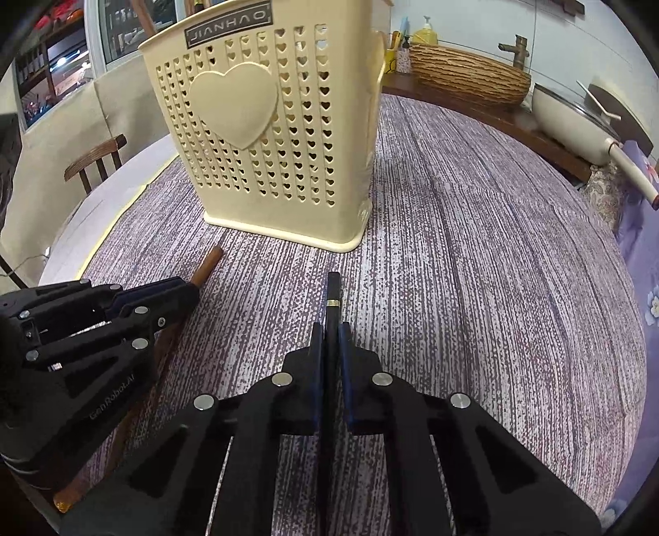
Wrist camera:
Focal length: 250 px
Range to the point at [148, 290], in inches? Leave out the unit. 4.5
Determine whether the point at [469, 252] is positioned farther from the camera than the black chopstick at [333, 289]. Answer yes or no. yes
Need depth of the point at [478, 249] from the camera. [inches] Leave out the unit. 6.5
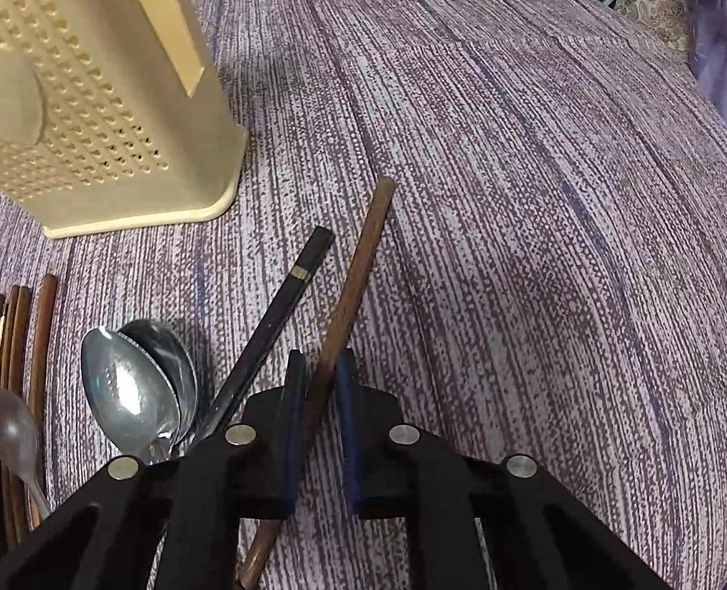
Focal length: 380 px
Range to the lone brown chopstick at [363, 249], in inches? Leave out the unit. 5.8
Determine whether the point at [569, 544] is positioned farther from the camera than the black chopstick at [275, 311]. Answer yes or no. no
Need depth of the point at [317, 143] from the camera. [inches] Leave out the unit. 6.9
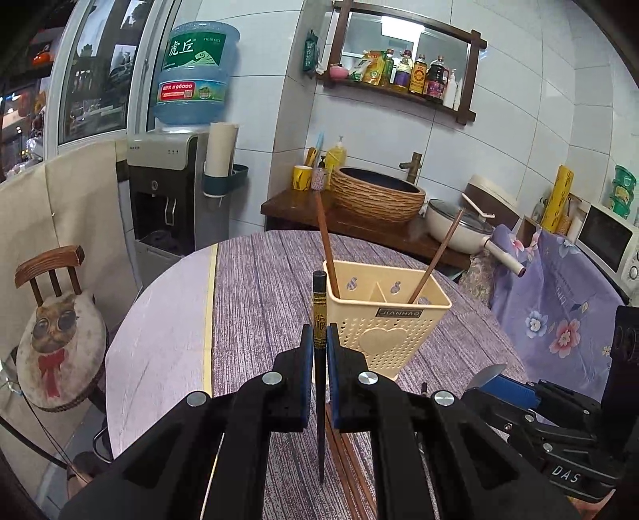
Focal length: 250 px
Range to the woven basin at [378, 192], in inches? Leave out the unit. 30.3
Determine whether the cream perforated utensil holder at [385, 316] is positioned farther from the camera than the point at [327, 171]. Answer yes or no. no
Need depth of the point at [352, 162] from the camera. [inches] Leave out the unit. 44.6
